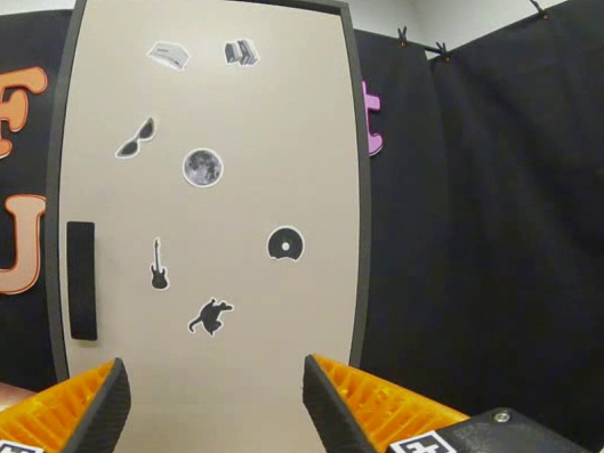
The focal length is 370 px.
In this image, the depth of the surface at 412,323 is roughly 122.4 cm.
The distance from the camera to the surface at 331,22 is 42.3 cm.
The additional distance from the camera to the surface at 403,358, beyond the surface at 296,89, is 82.7 cm.
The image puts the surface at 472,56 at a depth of 99.3 cm.
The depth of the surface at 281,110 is 39.7 cm.
